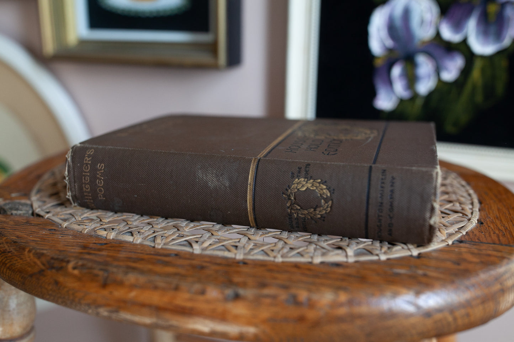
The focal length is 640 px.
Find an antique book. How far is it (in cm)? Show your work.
Position in the image: (266, 174)
Opposite edges: (69, 164), (436, 182)
Span in pixels = √((436 − 69)² + (182 − 164)²) = 367 px
Actual span ≈ 19.5 cm
Depth = focal length × actual span ÷ span in pixels = 640 × 19.5 ÷ 367 = 34.0 cm
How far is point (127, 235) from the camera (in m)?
0.335
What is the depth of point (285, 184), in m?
0.325
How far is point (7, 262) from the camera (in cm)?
31.7
